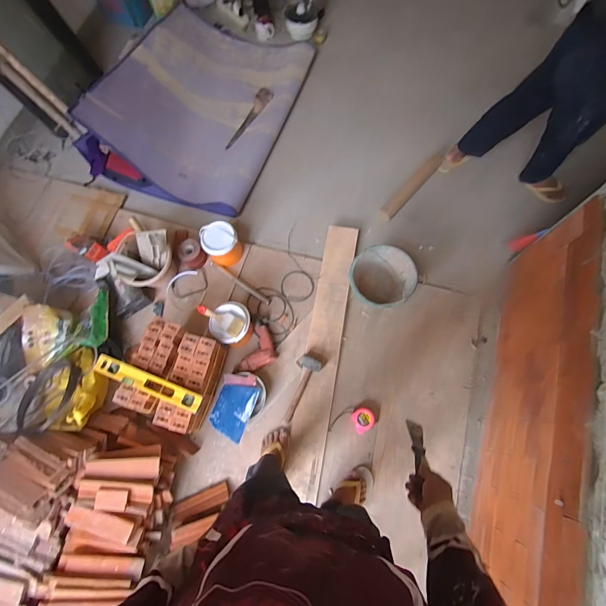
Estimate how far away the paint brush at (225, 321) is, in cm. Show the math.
Edge pixels: (199, 304), (239, 334)
Actual span across the view ~ 20.1 cm
Apparent span = sqrt((239 - 199)**2 + (334 - 304)**2) = 50 px
Focal length ~ 340 px
Distance from the camera = focal length * actual span / apparent span = 340 * 20.1 / 50 = 136.7 cm
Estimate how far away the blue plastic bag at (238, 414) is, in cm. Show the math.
Edge pixels: (255, 386), (232, 441)
Actual span across the view ~ 24.0 cm
Apparent span = sqrt((255 - 232)**2 + (441 - 386)**2) = 60 px
Distance from the camera = focal length * actual span / apparent span = 340 * 24.0 / 60 = 136.0 cm
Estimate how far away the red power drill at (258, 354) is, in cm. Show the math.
Edge pixels: (263, 324), (240, 372)
Actual span across the view ~ 22.9 cm
Apparent span = sqrt((263 - 240)**2 + (372 - 324)**2) = 53 px
Distance from the camera = focal length * actual span / apparent span = 340 * 22.9 / 53 = 146.9 cm
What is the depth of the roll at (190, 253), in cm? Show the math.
Edge pixels: (192, 238), (192, 270)
Actual span across the view ~ 15.0 cm
Apparent span = 270 - 238 = 32 px
Distance from the camera = focal length * actual span / apparent span = 340 * 15.0 / 32 = 159.4 cm
